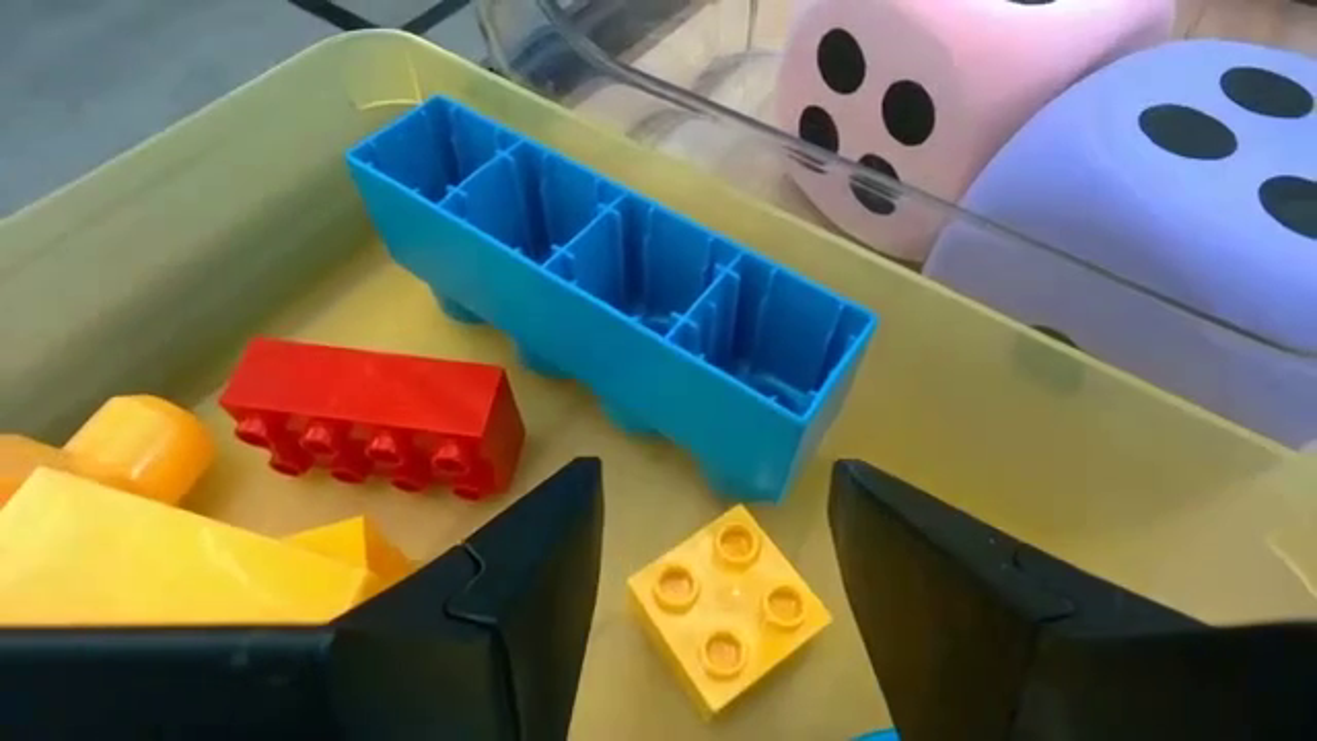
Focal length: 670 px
Q1. Seen from the camera, is the motion right or left when the hand shifts sideways from where the red brick at (371, 412) is to where the small yellow square brick at (733, 597) is?
A1. Right.

Q2. If the arm must stay on the far side of the red brick at (371, 412) from the small yellow square brick at (733, 597), which side of the red brick at (371, 412) should it be on, right or left?
A2. Left.

